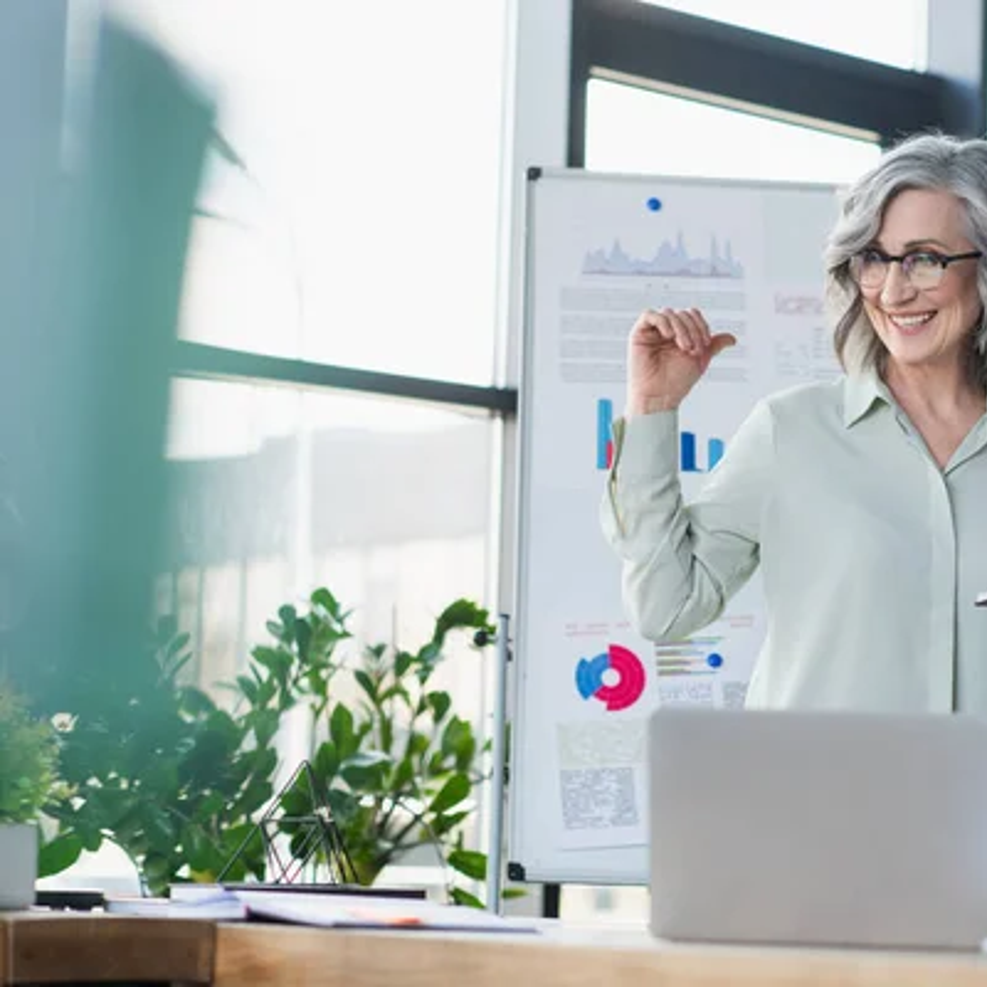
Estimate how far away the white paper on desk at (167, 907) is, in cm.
320.8
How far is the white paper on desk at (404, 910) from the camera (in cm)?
314.6
